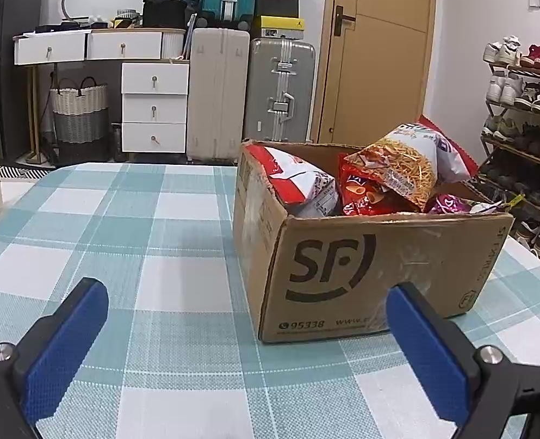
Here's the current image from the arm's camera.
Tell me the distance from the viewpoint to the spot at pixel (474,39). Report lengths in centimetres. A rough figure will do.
That's 240 centimetres.
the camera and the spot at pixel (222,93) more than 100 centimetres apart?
Yes.
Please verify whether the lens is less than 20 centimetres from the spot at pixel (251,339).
No.
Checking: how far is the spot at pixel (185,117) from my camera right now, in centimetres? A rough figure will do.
Somewhere near 201 centimetres.
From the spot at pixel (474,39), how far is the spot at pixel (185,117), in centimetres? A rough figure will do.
Straight line: 273 centimetres.
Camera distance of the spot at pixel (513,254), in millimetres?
The spot at pixel (513,254) sits about 471 millimetres away.
